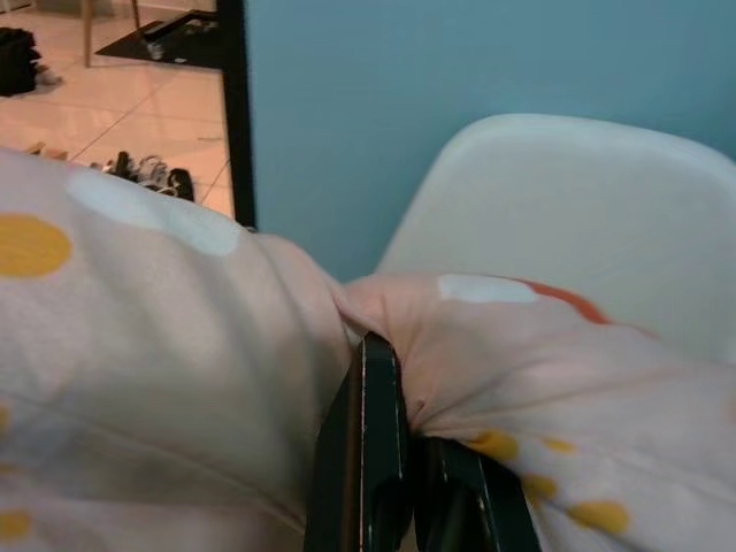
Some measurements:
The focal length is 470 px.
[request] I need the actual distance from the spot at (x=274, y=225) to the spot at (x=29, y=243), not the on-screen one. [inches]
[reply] About 17in apart.
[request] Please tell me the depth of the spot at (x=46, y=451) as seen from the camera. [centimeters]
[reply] Its depth is about 7cm.
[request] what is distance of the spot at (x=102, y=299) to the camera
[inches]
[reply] Roughly 3in.
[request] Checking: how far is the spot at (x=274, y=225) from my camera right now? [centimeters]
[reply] Roughly 49cm.
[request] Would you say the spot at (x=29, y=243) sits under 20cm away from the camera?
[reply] Yes
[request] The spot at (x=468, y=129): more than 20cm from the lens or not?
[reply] Yes
